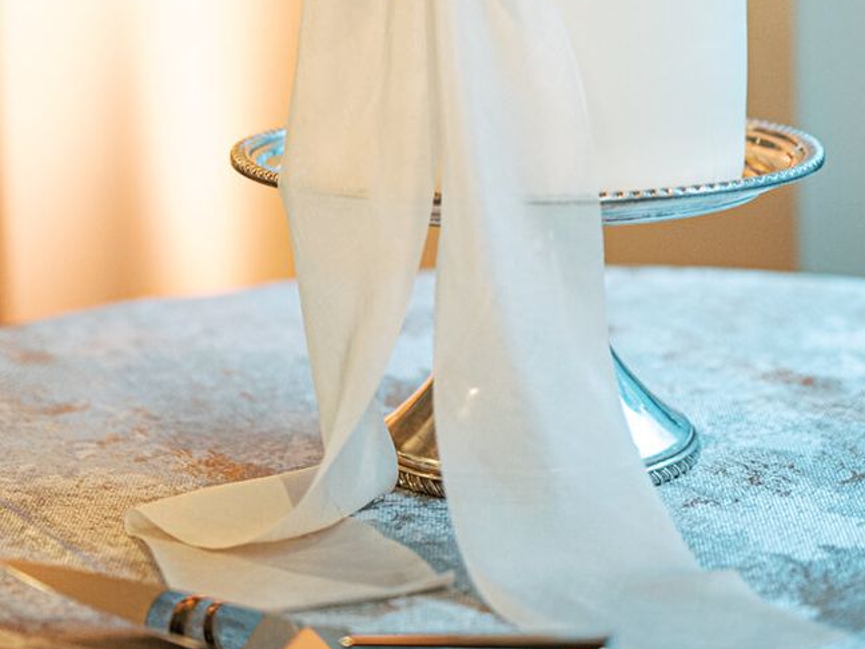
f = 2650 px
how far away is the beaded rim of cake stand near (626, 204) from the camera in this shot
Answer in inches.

46.5

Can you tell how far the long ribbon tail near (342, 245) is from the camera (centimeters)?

115.1

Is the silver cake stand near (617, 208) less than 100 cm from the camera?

no

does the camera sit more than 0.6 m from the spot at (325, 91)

yes

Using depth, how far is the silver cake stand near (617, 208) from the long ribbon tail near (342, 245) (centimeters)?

12.5

